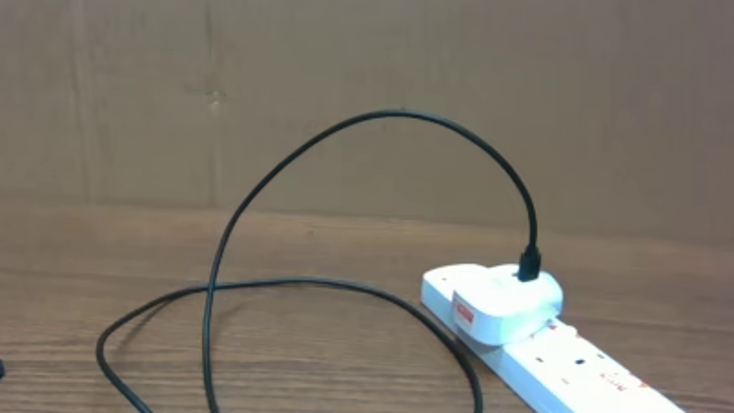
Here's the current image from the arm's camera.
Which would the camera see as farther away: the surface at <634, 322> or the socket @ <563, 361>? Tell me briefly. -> The surface at <634, 322>, I'd say.
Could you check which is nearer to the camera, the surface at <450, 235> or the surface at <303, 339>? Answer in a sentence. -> That's the surface at <303, 339>.
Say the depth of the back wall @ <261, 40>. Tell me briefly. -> 57.9 centimeters, roughly.
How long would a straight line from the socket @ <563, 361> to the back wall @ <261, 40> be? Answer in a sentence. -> That's roughly 39.6 centimeters.
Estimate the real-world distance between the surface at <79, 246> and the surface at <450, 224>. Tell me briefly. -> Estimated: 37.3 centimeters.
